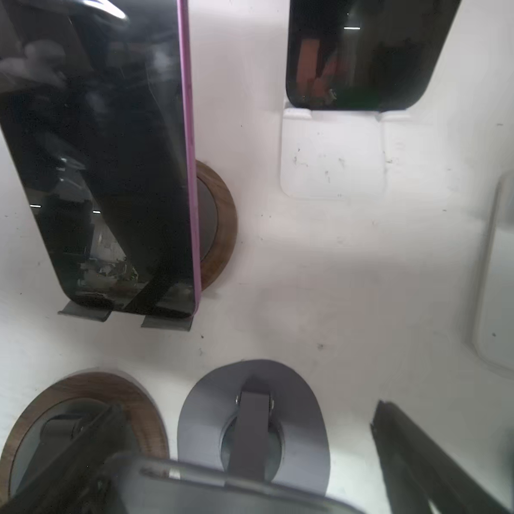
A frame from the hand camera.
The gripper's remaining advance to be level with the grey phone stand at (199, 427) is 0.04 meters.
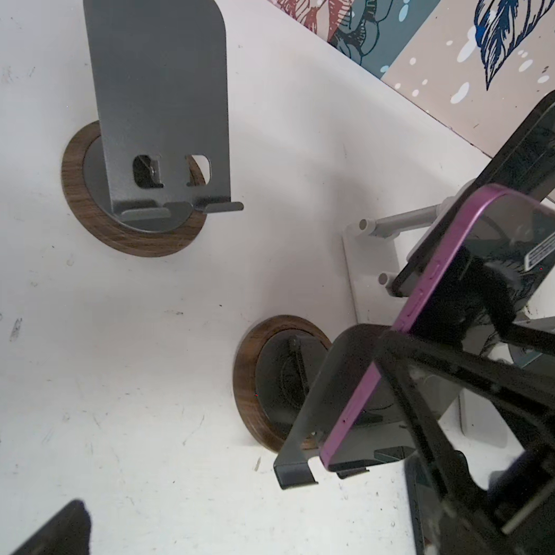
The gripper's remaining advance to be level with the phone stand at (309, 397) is 0.09 meters.
